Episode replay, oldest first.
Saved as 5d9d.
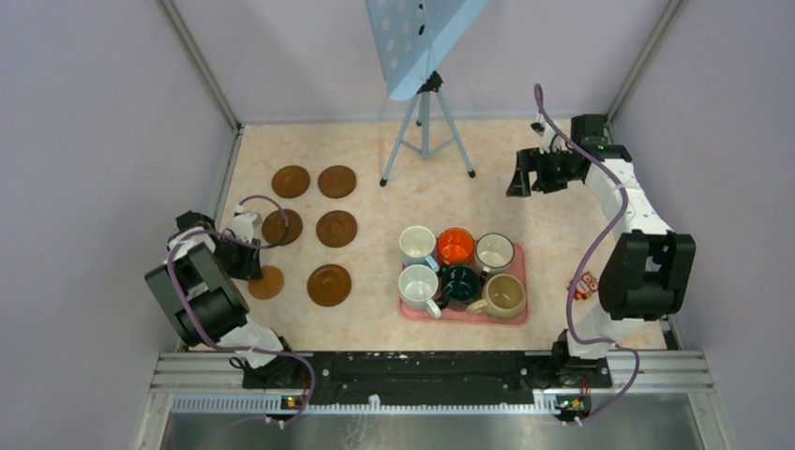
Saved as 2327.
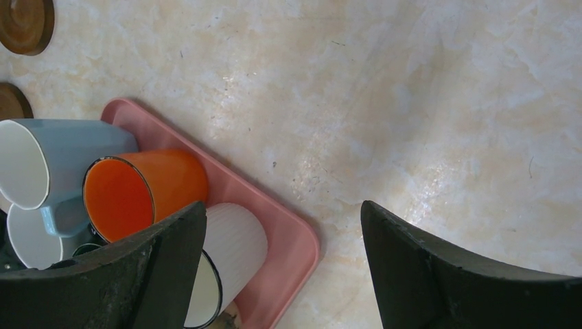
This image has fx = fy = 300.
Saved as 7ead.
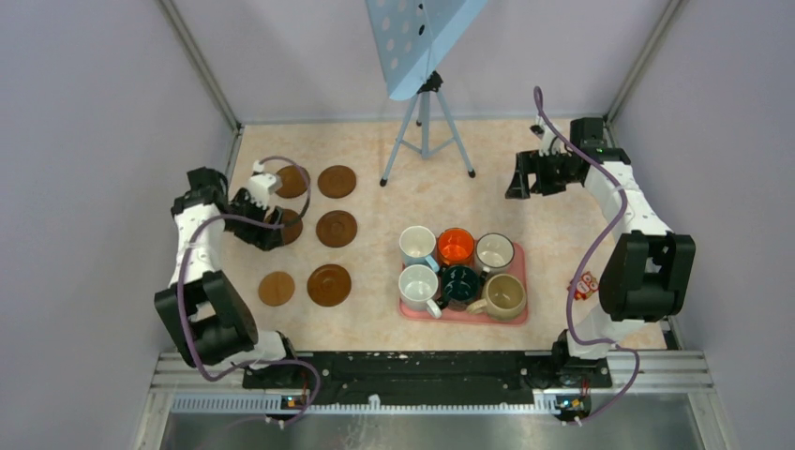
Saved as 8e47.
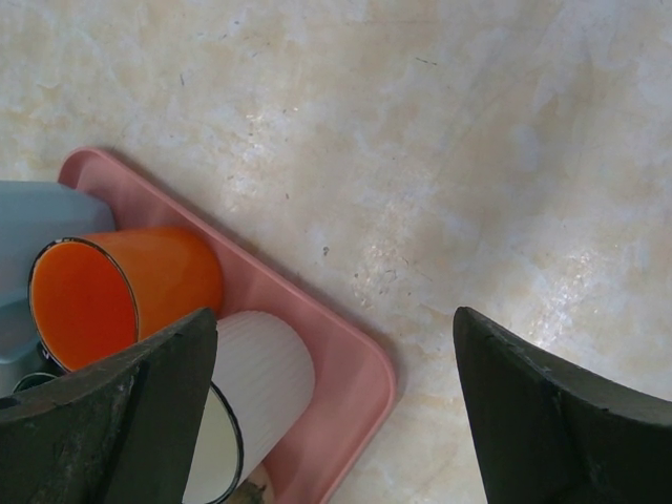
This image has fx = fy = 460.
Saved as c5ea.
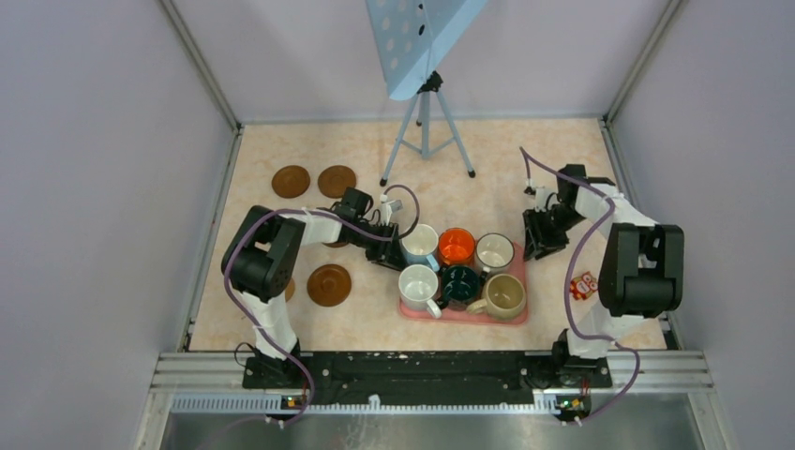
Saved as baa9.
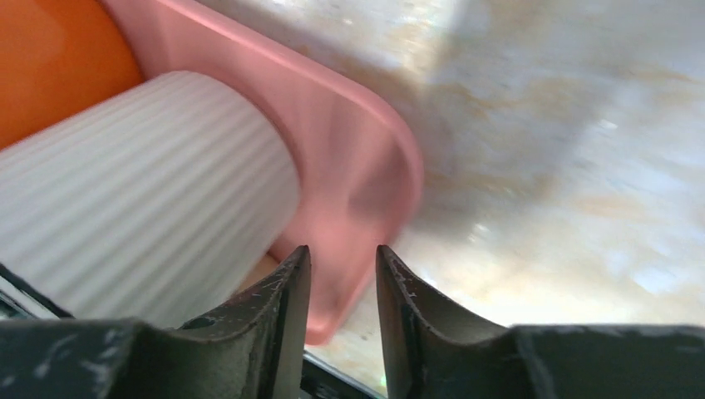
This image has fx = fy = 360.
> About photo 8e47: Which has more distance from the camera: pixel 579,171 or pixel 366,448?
Pixel 366,448
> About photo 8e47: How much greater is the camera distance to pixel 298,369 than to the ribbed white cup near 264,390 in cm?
3.9cm
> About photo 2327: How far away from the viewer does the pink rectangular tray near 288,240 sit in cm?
31.1cm
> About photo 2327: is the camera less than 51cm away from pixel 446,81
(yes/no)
Yes
